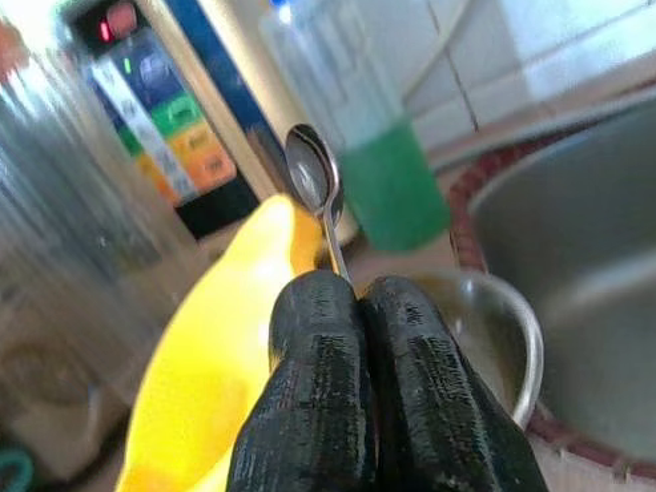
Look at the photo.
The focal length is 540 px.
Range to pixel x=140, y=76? 331 mm
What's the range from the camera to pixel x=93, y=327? 293 mm
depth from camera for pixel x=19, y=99 267 mm
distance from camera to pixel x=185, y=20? 313 mm
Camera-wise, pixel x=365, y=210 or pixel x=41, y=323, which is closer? pixel x=41, y=323
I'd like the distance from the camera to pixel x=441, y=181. 432 mm
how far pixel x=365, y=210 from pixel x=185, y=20 157 mm
